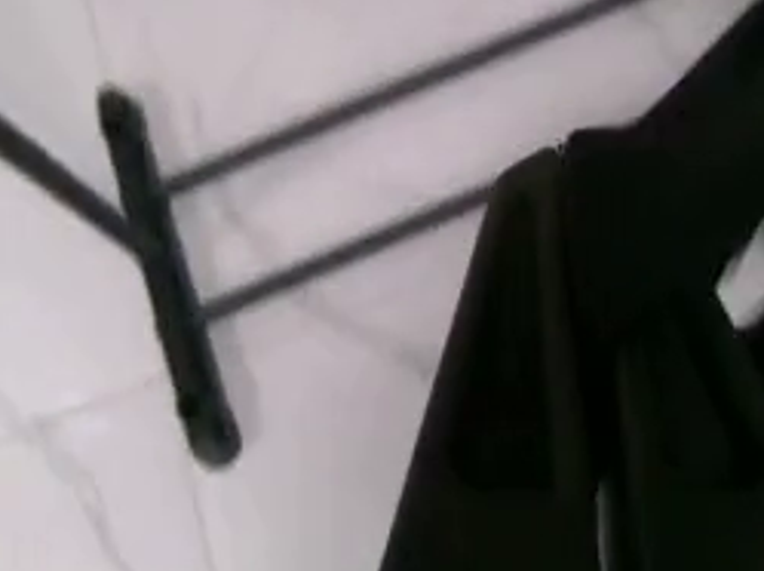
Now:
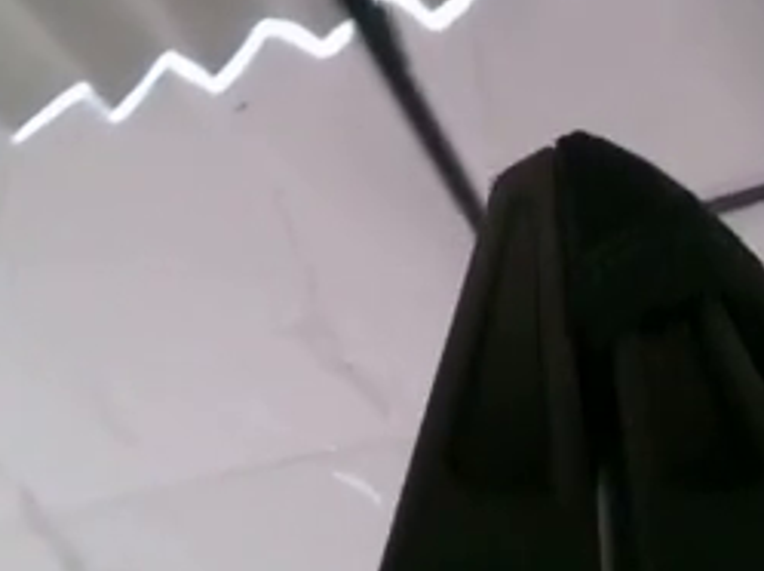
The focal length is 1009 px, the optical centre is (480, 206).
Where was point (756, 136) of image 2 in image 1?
[407, 7]
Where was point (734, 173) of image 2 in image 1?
[391, 58]
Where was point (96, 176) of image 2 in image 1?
out of view
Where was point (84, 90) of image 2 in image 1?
out of view
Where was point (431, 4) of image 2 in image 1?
out of view
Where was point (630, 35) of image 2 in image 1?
out of view
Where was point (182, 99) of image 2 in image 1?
out of view
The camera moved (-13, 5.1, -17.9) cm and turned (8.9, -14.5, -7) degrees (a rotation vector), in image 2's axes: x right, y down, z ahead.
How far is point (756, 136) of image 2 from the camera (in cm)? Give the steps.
Match in image 1: (407, 7)
Lens distortion: small
Corrected for the turn = (407, 7) rotated by (-8.9, 14.5, 7) degrees = (679, 173)
Parallax in x = 679 - 756 = -77 px
Pixels from centre = 679 - 480 = 199 px
Depth = (focal length * move right - pixels from centre * move ahead) / parallax = (1009 * (-13) - 199 * (-17.9)) / (-77) = (-13117 - (-3562.1)) / (-77) = -9554.9 / (-77) = 124.1 cm
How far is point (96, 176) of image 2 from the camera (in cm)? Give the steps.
Match in image 1: out of view, so can't triangulate
Depth by eye ≈ 150.0 cm
